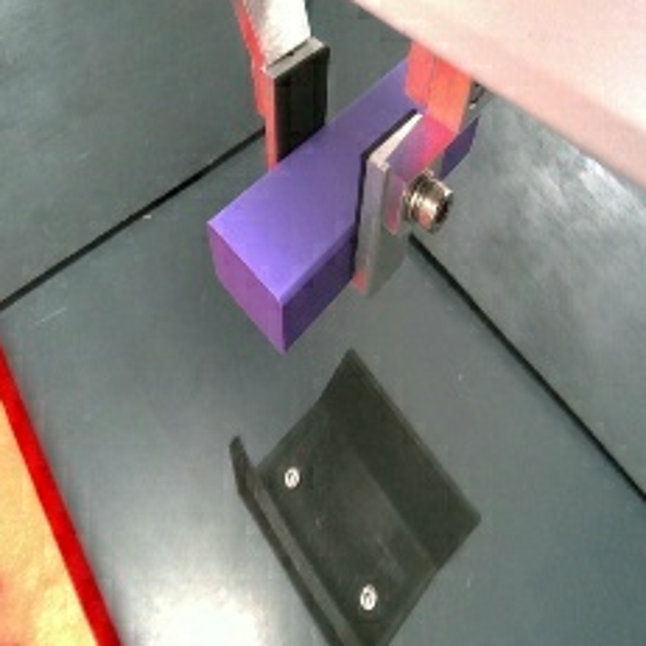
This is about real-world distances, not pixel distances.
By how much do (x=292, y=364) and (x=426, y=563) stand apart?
14.4cm

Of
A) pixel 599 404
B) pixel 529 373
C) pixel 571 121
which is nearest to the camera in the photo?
pixel 571 121

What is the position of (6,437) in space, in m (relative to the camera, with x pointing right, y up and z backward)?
(-0.191, -0.052, -0.256)

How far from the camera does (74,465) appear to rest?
0.989 ft

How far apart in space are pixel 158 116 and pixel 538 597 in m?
0.412

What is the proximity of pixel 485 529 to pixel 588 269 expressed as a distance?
16.9cm

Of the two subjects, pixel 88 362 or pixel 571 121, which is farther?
pixel 88 362

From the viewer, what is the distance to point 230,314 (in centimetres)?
36.2

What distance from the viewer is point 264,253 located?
0.133 meters

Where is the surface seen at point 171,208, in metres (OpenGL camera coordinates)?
(-0.141, 0.080, -0.400)

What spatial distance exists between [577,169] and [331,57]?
23.8cm

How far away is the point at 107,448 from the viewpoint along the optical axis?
1.013 feet

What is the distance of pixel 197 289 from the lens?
1.208 ft

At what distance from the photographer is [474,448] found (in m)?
0.338

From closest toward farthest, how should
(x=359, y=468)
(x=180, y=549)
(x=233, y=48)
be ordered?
(x=180, y=549), (x=359, y=468), (x=233, y=48)

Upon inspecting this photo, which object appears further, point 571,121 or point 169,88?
point 169,88

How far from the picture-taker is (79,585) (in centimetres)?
24.1

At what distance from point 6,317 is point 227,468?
206 millimetres

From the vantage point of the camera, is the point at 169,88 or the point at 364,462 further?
the point at 169,88

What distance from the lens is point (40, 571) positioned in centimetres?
23.1

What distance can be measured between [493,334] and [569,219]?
0.089m

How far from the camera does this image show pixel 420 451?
295 mm

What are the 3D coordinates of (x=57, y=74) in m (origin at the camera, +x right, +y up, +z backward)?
(-0.212, 0.149, -0.336)
